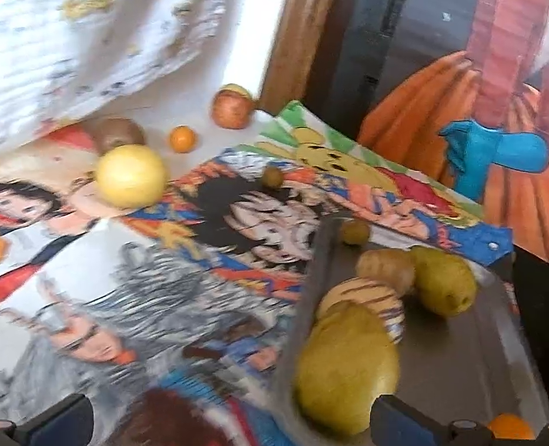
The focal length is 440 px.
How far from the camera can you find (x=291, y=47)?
698 millimetres

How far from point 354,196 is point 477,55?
0.556 metres

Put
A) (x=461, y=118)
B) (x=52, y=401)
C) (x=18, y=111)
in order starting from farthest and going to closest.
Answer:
(x=461, y=118), (x=18, y=111), (x=52, y=401)

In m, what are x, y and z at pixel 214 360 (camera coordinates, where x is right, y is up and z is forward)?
(-0.032, -0.074, 0.224)

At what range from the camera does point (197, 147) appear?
1.770 ft

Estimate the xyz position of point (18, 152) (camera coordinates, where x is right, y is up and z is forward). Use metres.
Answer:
(-0.237, 0.075, 0.358)

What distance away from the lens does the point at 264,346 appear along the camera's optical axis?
0.247 meters

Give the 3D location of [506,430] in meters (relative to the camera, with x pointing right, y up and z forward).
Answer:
(0.140, -0.114, 0.208)

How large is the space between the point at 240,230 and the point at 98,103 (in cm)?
20.8

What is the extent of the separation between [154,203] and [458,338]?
0.906ft

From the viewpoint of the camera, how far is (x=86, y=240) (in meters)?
0.279

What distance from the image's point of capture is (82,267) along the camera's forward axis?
0.258 meters

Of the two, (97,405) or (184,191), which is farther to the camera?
(184,191)

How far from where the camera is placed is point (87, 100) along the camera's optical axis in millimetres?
406

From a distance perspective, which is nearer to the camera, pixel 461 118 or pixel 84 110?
pixel 84 110

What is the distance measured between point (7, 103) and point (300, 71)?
0.512 meters

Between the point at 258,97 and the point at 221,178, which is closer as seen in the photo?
the point at 221,178

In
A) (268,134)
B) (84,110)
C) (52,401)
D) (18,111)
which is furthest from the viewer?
(268,134)

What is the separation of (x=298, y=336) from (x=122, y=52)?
1.177 ft

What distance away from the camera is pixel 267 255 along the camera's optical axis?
13.90 inches

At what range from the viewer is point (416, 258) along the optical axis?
0.346 meters

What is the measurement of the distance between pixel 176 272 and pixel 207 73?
488 mm

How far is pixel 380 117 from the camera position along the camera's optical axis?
2.992 feet
